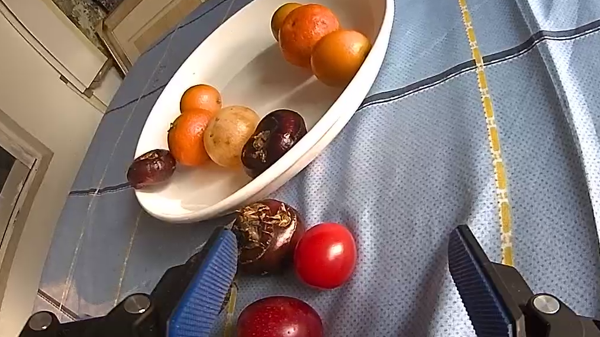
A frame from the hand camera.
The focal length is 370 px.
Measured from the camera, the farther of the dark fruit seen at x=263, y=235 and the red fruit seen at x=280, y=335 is the dark fruit.
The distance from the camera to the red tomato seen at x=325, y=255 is 6.2 inches.
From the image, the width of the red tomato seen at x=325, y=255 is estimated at 1.1 inches.
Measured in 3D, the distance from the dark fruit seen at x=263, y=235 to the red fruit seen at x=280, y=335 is 2.3 inches.
